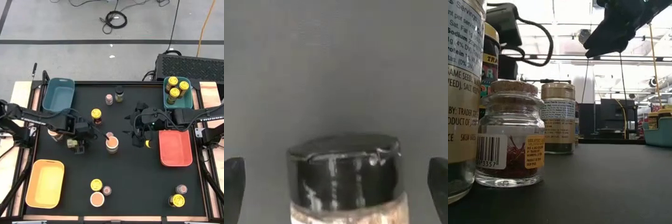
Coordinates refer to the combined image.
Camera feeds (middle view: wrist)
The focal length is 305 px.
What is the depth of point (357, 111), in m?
0.145
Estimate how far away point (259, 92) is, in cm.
14.8
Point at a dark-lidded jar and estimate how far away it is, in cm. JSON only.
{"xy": [348, 209], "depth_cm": 10.3}
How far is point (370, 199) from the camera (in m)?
0.103
